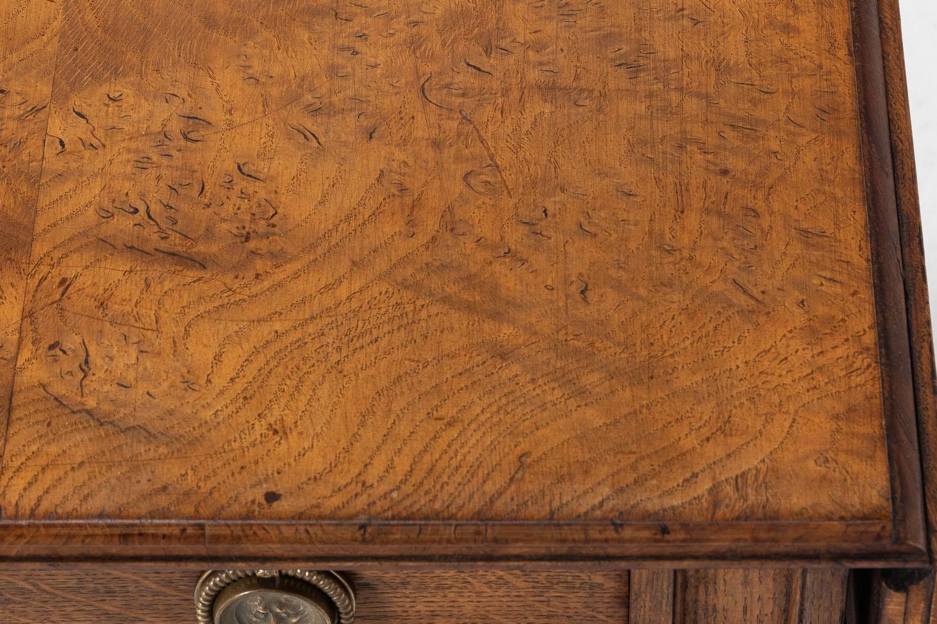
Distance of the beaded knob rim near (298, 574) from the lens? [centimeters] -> Approx. 94.2 cm
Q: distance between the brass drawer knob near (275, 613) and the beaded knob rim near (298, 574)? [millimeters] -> Approx. 21 mm
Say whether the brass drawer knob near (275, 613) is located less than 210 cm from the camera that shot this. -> Yes
